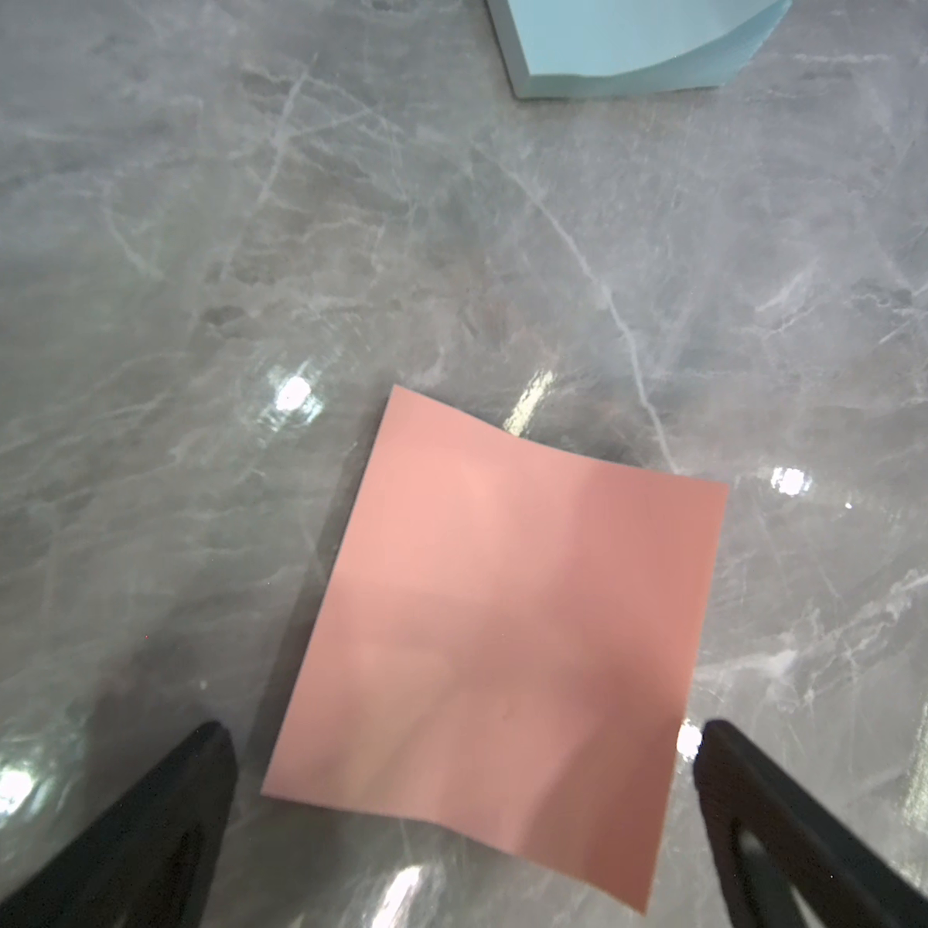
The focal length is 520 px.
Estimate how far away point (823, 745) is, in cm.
15.0
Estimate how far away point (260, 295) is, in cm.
11.0
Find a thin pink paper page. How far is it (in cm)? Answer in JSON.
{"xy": [486, 710], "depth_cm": 11.0}
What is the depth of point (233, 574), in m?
0.10
